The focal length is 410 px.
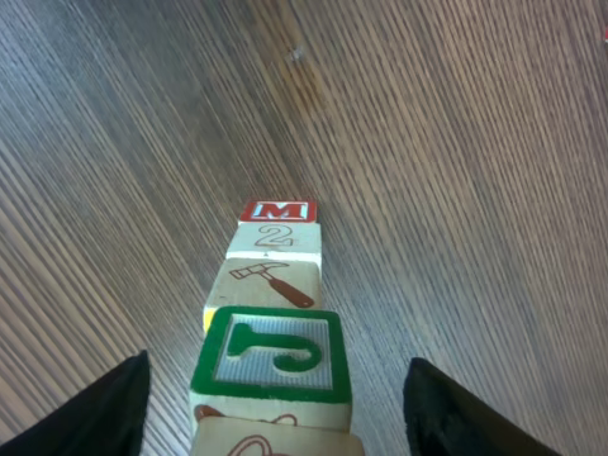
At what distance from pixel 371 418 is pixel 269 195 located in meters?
0.14

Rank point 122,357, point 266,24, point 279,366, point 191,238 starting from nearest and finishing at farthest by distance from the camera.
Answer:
point 279,366, point 266,24, point 191,238, point 122,357

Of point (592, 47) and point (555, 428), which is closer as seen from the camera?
point (592, 47)

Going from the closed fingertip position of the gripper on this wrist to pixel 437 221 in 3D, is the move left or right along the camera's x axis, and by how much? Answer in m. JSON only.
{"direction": "right", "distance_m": 0.066}

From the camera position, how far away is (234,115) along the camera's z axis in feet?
0.57

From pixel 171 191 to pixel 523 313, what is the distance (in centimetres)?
17.7

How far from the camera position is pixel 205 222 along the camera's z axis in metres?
0.19

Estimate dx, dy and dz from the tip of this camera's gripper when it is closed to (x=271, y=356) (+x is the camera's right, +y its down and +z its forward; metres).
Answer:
(0.000, -0.008, -0.011)

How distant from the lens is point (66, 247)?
196 mm

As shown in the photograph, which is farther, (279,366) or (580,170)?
(580,170)

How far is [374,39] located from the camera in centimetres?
16.2

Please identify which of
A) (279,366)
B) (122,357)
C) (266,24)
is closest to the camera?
(279,366)

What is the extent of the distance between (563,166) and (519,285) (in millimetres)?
57

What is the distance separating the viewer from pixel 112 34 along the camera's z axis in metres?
0.16

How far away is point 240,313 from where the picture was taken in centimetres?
9.7

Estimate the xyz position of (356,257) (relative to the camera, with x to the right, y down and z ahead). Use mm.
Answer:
(24, 14, 195)

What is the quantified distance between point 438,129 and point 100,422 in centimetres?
15.8

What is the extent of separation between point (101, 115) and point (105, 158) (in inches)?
0.75

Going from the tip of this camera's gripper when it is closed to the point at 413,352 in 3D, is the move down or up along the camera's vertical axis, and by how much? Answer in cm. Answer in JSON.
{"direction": "down", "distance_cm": 2.9}

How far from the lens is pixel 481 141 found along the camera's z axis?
0.17 m

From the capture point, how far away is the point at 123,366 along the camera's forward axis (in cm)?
8.3

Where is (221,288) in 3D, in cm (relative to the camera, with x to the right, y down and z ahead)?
(-2.2, 1.6, 10.9)

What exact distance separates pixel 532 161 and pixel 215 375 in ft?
0.53

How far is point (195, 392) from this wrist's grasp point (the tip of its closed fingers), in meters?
0.02

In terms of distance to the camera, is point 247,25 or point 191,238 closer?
point 247,25

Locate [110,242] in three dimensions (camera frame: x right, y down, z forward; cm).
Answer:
(-9.5, 0.7, 19.5)

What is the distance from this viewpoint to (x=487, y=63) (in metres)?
0.17
